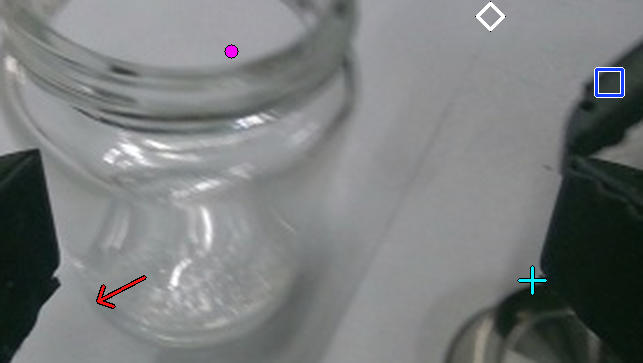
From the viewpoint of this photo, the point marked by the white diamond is 29 cm away.
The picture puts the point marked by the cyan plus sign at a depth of 19 cm.
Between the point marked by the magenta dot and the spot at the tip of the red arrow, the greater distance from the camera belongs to the point marked by the magenta dot.
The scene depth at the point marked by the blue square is 14 cm.
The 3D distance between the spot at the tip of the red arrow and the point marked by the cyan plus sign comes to 15 cm.
